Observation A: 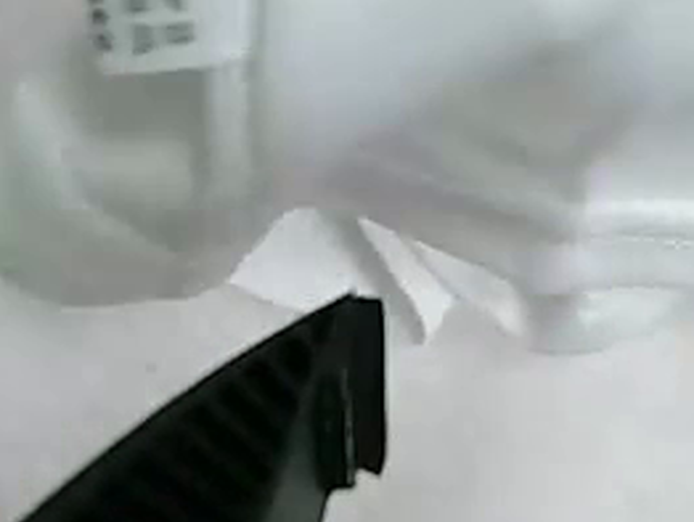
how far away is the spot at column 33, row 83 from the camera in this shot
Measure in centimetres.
17.9

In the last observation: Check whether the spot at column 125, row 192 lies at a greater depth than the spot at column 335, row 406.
Yes

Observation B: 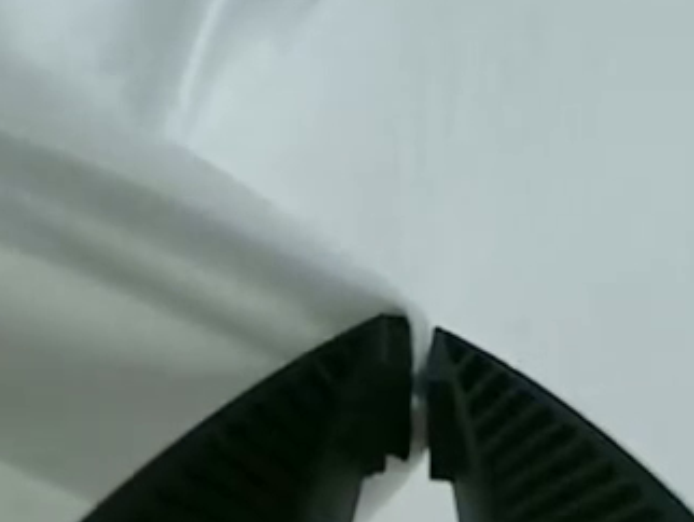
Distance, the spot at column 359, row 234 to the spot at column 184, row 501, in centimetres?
12.5

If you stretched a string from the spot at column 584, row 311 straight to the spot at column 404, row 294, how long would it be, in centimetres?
4.4

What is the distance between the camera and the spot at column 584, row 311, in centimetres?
22.3

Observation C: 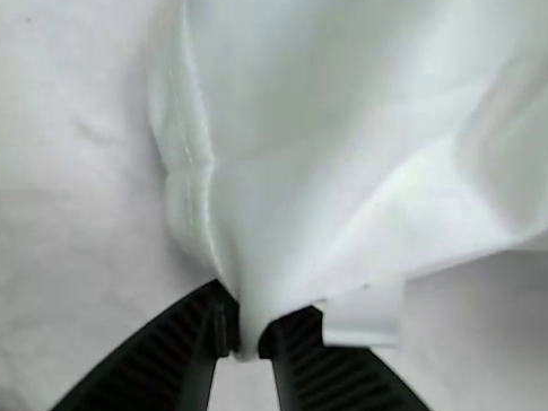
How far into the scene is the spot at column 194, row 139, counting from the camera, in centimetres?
14.2

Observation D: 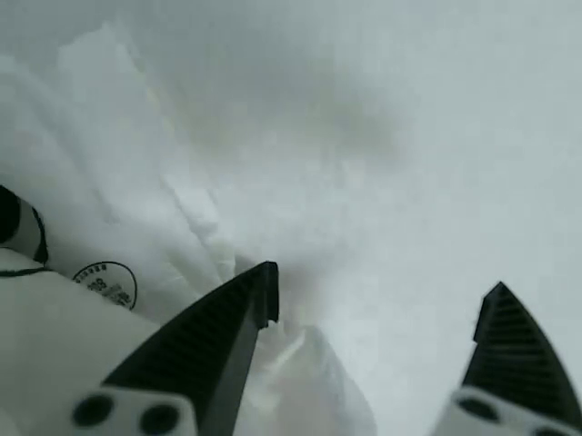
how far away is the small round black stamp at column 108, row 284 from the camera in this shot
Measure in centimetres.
18.2

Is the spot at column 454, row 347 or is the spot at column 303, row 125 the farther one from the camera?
spot at column 454, row 347

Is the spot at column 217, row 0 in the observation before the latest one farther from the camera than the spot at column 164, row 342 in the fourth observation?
Yes

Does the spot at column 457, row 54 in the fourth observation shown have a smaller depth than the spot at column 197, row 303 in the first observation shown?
Yes

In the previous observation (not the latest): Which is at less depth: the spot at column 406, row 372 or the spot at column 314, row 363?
spot at column 314, row 363

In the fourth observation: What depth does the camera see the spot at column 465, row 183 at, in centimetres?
15.9

